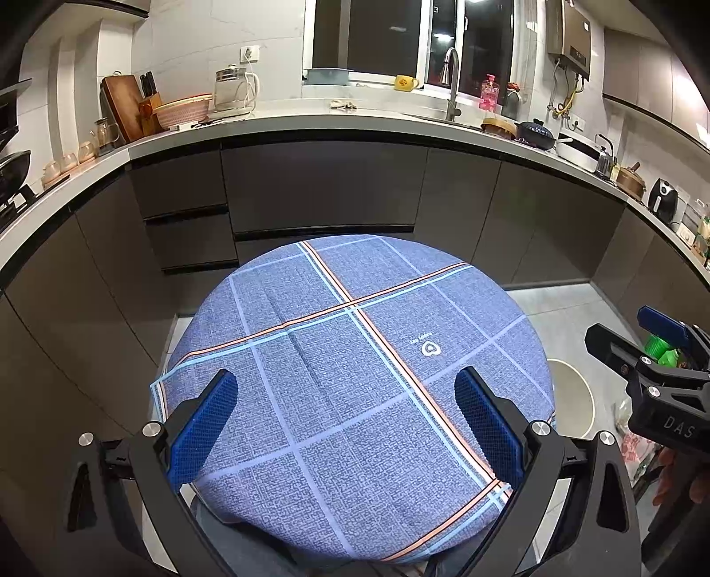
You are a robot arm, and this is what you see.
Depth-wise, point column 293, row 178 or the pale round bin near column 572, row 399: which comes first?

The pale round bin near column 572, row 399

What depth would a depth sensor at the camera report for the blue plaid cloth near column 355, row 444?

Around 25.7 cm

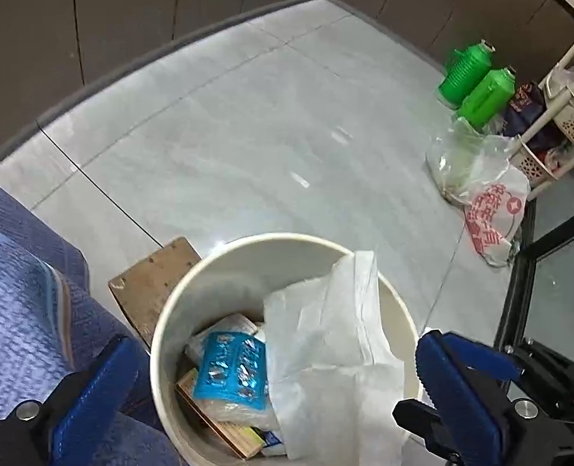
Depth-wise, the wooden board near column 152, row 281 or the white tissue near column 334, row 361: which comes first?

The white tissue

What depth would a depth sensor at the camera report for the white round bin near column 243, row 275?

Around 27.6 cm

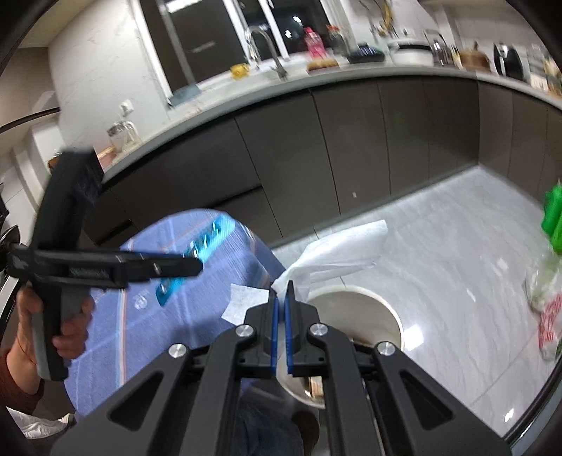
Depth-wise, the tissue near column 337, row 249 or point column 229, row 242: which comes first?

The tissue near column 337, row 249

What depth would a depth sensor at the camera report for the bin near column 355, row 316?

Around 35.7 cm

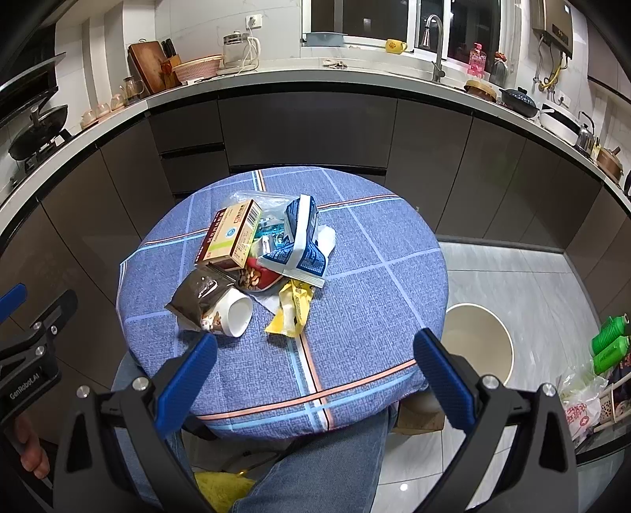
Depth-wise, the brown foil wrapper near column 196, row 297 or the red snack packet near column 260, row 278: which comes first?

The brown foil wrapper

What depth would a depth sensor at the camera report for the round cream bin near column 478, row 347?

Around 43.3 cm

